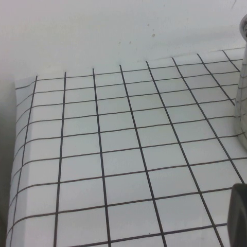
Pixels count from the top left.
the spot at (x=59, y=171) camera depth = 36 centimetres
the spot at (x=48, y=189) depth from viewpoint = 34 centimetres
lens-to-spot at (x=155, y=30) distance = 54 centimetres
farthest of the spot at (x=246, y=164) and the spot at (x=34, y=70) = the spot at (x=34, y=70)
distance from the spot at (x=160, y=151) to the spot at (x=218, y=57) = 28 centimetres
